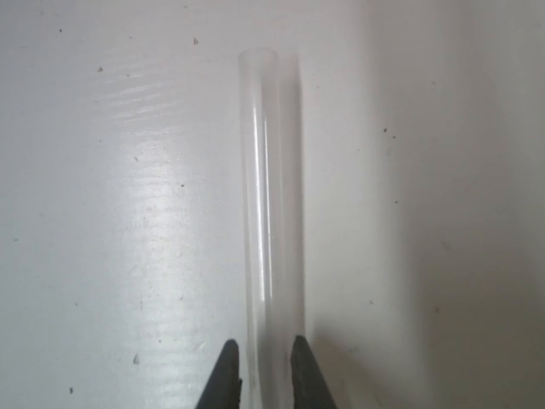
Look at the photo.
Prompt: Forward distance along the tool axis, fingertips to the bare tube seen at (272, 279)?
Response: 20 millimeters

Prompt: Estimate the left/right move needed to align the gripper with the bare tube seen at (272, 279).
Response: 5 millimeters to the right

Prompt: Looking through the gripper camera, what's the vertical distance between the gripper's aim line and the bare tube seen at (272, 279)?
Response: 13 millimeters up

